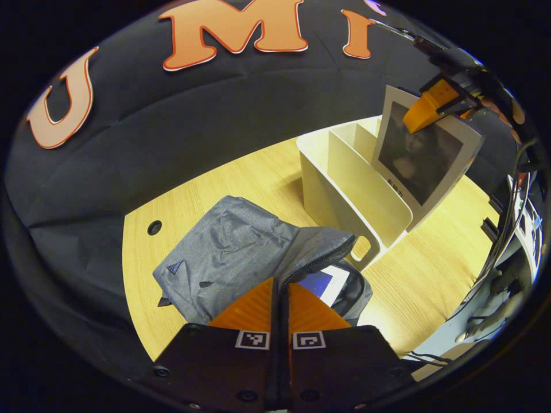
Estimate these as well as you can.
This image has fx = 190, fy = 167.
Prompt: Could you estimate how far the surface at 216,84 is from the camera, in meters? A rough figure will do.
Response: 0.34 m

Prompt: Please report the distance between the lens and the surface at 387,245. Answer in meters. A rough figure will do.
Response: 0.34 m

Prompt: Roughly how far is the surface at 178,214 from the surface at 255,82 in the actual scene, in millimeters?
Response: 478 mm

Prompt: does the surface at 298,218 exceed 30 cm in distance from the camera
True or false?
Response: true

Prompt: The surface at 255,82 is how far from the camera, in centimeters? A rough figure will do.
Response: 38 cm

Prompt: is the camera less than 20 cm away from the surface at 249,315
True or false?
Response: true

